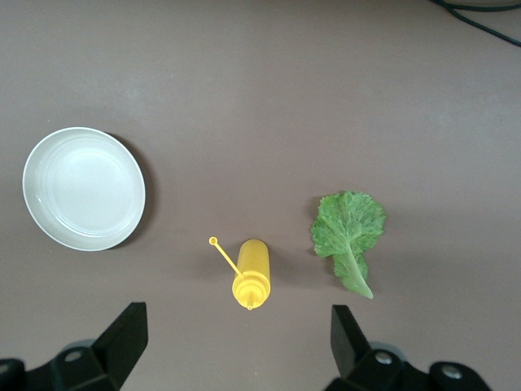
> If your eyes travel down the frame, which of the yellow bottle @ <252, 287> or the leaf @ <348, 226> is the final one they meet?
the yellow bottle
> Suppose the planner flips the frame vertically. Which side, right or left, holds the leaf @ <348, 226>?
right
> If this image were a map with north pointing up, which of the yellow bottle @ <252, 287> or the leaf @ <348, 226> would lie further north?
the leaf
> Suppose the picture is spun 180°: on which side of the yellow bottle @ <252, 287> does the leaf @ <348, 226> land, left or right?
left
